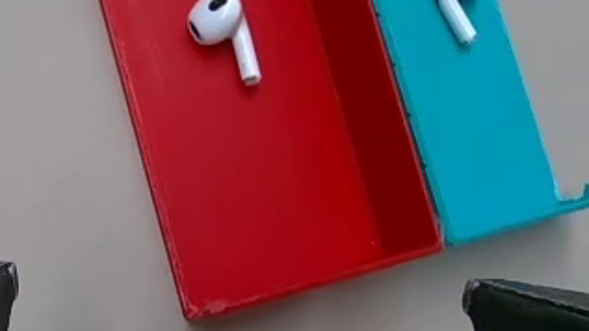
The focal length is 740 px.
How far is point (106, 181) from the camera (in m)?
0.218
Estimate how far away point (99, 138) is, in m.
0.220
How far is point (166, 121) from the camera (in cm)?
22.3
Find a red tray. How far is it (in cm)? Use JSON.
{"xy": [287, 183], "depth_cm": 23.0}
